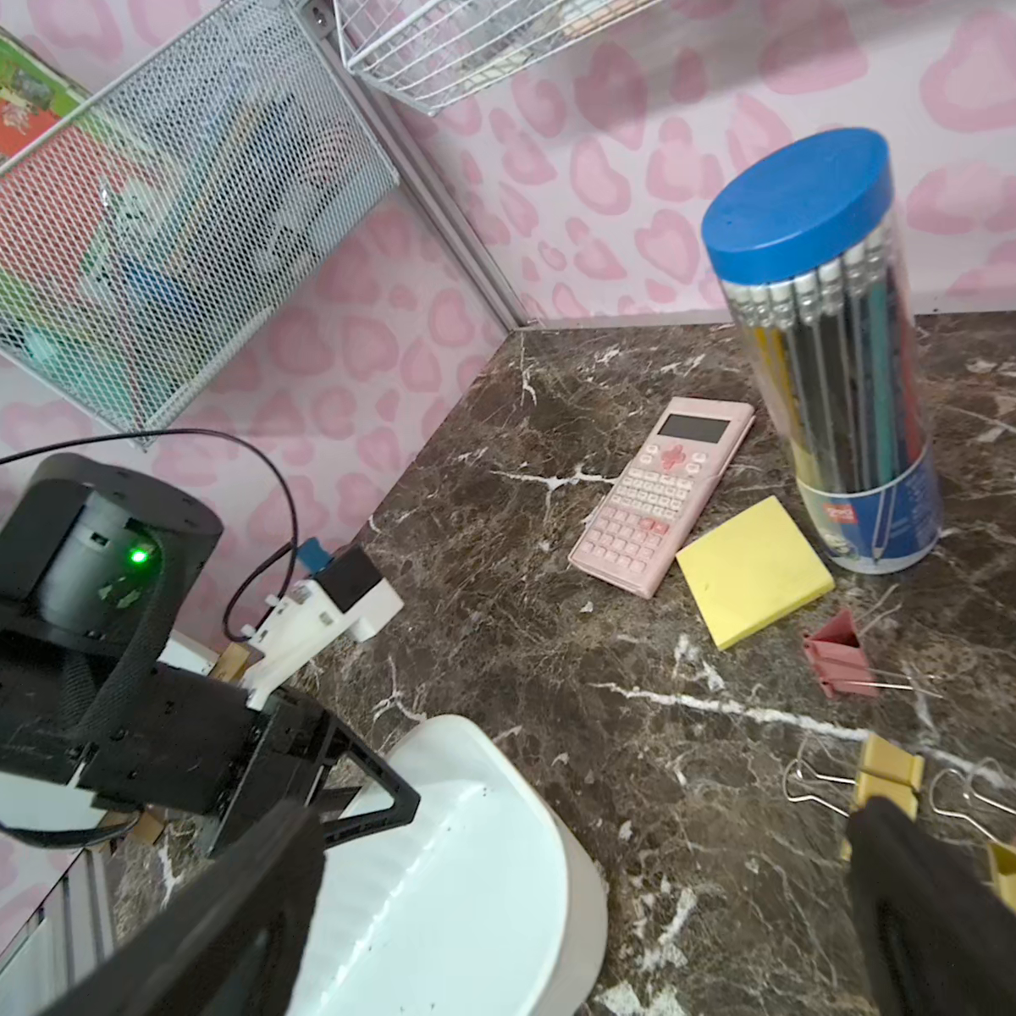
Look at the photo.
(1) Which is nearer to us in this shot, the pink calculator or the pink clip @ x=831, y=647?
Solution: pink clip
(2) how big is the pink calculator lengthwise
Use inches. Leave out the unit.
Solution: 6.4
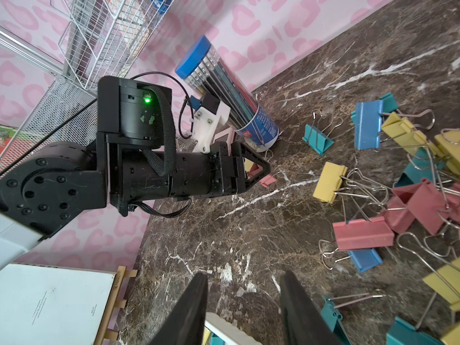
(3) Which is nearer to us in this shot, the pink binder clip @ x=362, y=234 or the yellow clip @ x=329, y=182?
Solution: pink binder clip
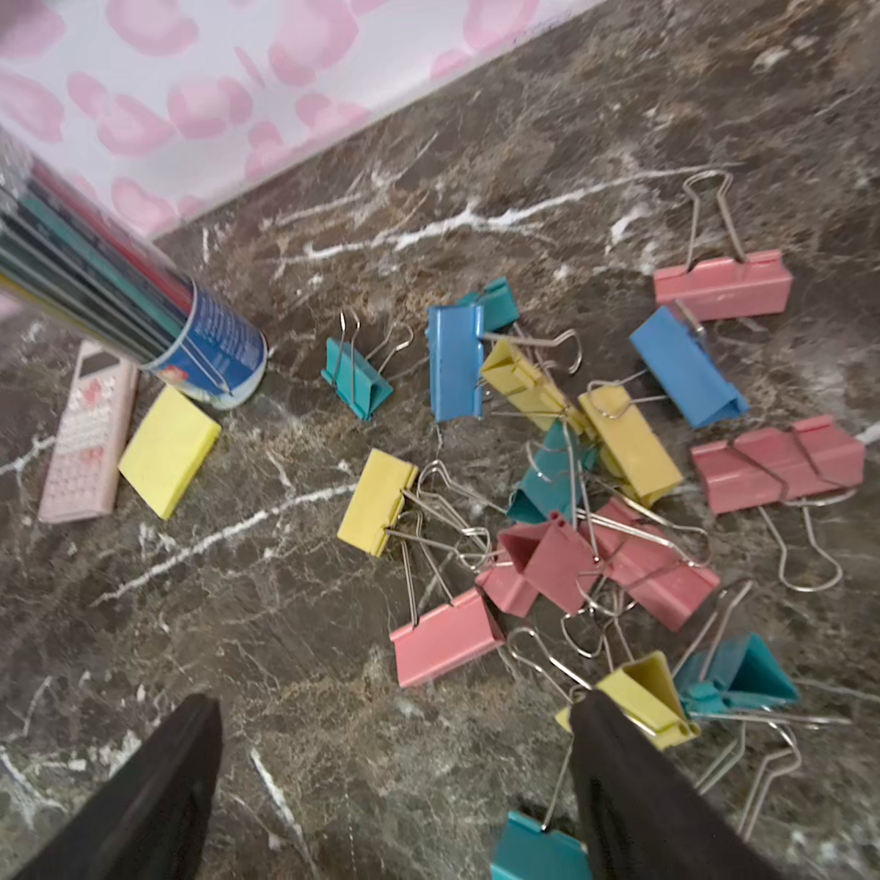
(4) Which is nearer to us in this shot, the blue binder clip @ x=673, y=353 or the yellow clip @ x=375, y=505?
Solution: blue binder clip
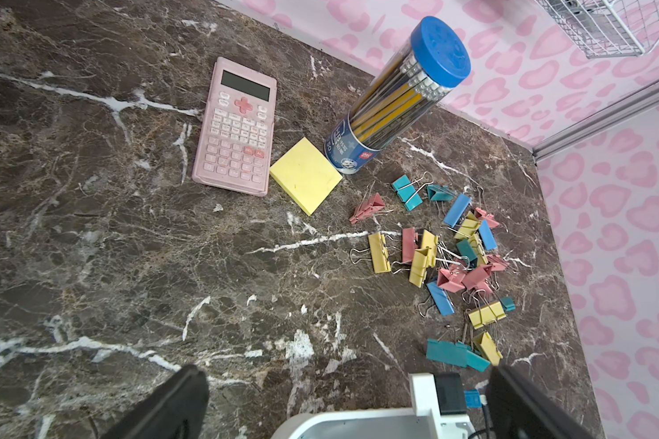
(5) Which is nearer to us in this shot, the pink calculator or the blue-lidded pencil tube?
Solution: blue-lidded pencil tube
